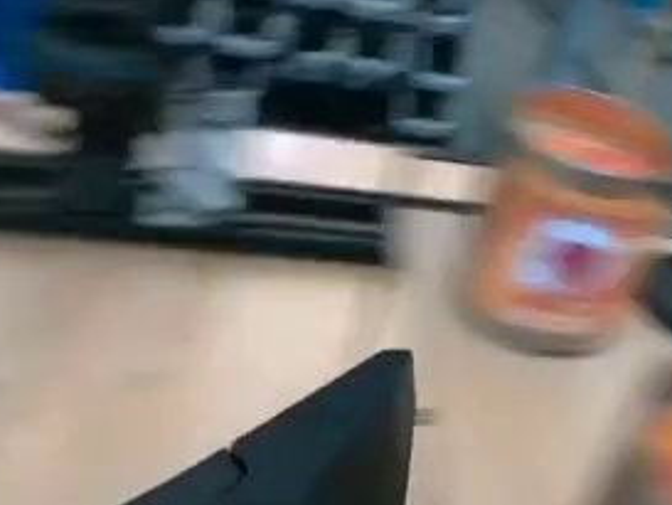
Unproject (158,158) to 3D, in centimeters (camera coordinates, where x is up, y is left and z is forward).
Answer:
(6.6, 12.0, 60.1)

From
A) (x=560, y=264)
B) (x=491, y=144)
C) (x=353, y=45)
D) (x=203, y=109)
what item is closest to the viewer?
(x=560, y=264)

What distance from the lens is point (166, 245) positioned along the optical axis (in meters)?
0.585

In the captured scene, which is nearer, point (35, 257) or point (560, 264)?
point (560, 264)

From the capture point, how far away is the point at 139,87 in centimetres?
52.5

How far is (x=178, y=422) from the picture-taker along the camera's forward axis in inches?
18.21

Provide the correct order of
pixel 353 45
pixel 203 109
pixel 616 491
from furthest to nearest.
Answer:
pixel 353 45
pixel 203 109
pixel 616 491

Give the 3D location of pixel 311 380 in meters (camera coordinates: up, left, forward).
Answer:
(-0.078, 0.012, 0.499)

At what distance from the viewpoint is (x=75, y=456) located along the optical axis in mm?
437

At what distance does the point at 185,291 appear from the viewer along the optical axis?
0.549 metres

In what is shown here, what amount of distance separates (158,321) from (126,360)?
3.8cm

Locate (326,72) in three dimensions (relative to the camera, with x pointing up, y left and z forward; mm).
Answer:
(492, 17, 2227)

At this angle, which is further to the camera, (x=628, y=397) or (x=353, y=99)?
(x=353, y=99)

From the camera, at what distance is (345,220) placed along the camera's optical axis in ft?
2.011

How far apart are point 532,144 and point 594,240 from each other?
0.141 ft

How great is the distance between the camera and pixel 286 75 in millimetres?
2225

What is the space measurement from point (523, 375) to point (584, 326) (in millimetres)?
32

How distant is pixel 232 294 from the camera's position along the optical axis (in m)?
0.552

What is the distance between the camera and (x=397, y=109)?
230.6 centimetres

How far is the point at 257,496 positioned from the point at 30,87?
505 mm

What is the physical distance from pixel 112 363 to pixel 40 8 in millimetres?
205

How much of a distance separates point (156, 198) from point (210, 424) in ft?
0.612

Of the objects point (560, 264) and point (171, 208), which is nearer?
point (560, 264)
